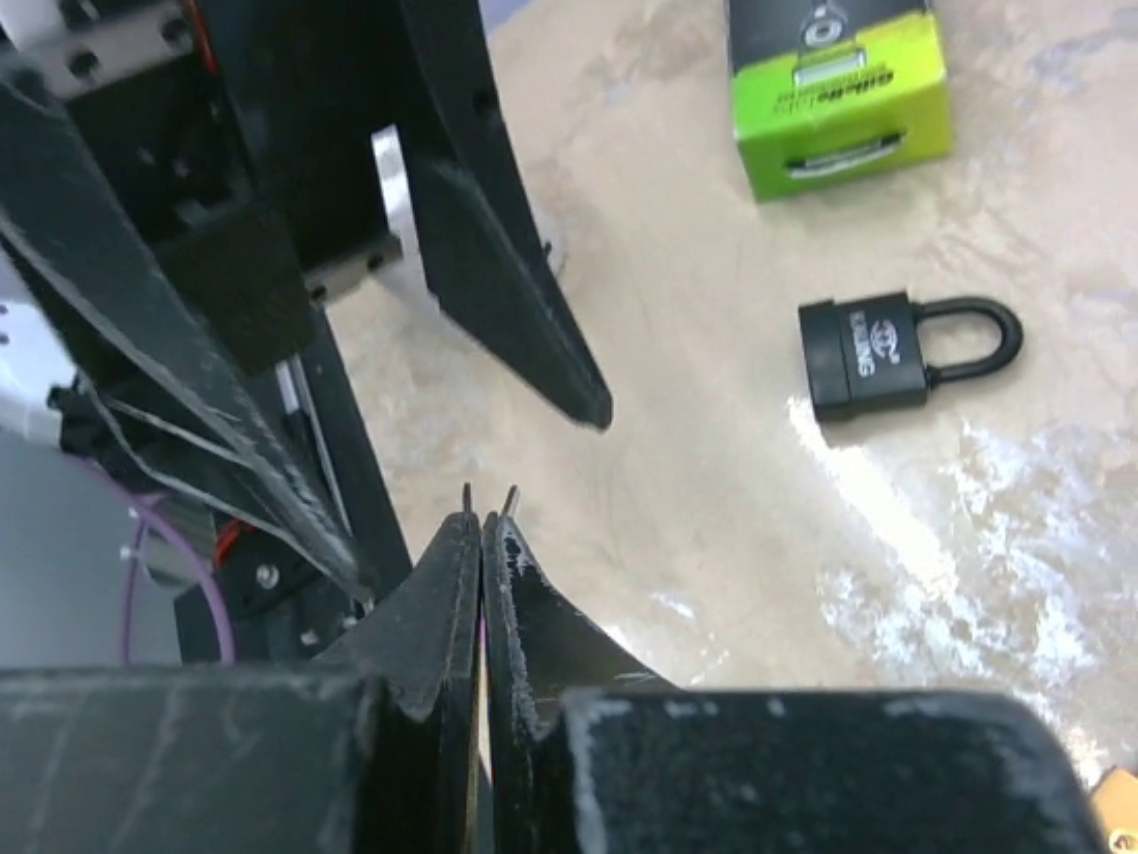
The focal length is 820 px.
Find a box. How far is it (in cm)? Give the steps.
Location: (840, 88)
Endpoints: (730, 62), (941, 43)
Size in the image = sqrt((941 - 730)^2 + (62 - 43)^2) = 212 px
True size ≈ 10.0 cm
Depth = focal length * true size / size in the image = 820 * 10.0 / 212 = 38.7 cm
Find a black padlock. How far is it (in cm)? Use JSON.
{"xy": [869, 367], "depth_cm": 35.6}
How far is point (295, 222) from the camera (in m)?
0.21
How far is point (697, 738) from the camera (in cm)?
3.2
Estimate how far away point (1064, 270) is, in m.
0.36
